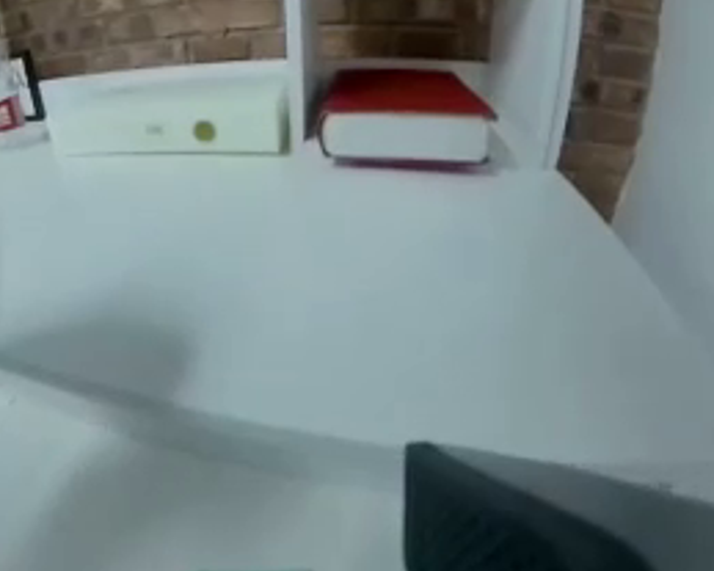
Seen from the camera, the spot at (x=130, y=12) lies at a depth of 60.9 centimetres.
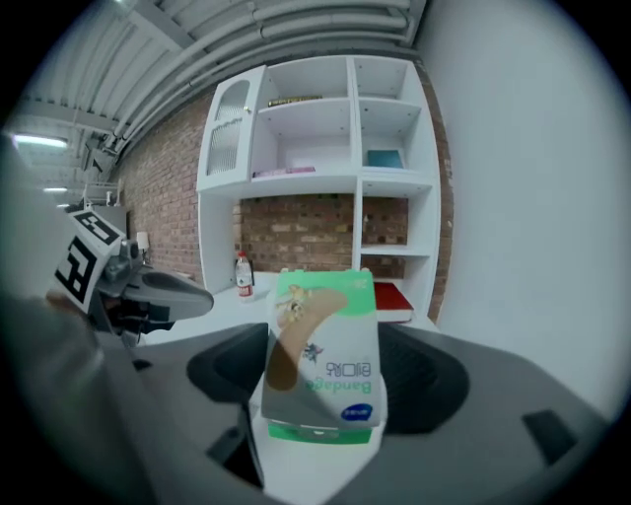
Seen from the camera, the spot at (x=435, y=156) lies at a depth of 40.4 centimetres.
